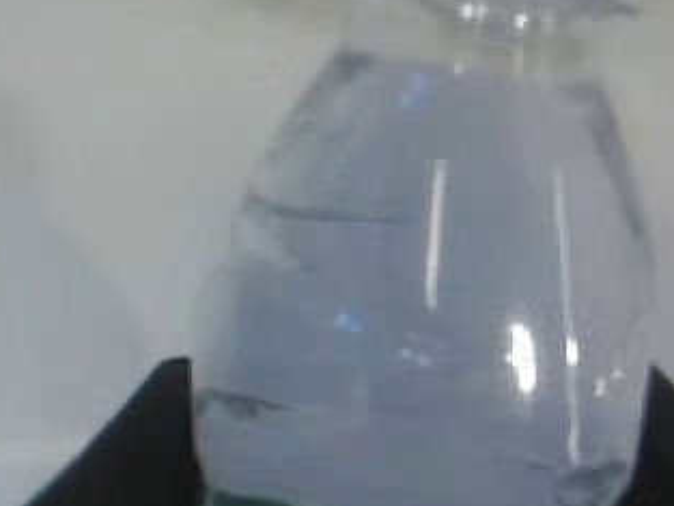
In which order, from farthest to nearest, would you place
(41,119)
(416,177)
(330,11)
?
1. (330,11)
2. (41,119)
3. (416,177)

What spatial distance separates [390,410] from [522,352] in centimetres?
1.3

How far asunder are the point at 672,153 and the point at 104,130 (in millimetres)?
151

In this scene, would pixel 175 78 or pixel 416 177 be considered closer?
pixel 416 177

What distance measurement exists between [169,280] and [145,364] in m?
0.021

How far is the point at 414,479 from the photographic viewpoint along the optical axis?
0.092 m

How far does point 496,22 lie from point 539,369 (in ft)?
0.102

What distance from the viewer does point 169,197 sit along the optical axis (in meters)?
0.260

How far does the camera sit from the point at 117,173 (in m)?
0.261

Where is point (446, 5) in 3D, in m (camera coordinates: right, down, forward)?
(0.010, -0.022, 0.092)

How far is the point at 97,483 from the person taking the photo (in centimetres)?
9.3

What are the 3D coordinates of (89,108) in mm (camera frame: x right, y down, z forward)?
(-62, -36, 267)

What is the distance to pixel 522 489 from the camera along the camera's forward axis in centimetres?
9.3

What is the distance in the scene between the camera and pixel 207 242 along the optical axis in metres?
0.257

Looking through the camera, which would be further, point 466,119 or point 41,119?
point 41,119

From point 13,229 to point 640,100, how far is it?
0.168 metres

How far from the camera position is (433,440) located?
0.092m

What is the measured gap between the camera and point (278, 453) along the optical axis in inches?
3.69

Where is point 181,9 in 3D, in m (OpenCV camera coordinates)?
(-0.042, -0.065, 0.282)

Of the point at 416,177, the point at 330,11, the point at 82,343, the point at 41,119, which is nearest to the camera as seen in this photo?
the point at 416,177

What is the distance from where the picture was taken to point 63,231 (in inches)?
9.98

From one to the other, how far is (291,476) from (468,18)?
43mm

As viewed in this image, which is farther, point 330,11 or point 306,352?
point 330,11
